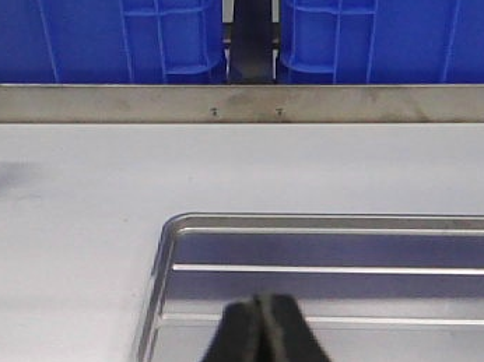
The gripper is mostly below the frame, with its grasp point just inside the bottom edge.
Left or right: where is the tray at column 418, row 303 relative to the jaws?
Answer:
right
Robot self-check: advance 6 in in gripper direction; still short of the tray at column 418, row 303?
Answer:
yes
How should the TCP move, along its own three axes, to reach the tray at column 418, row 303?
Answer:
right: 3.6 in, down: 5.7 in, forward: 9.7 in
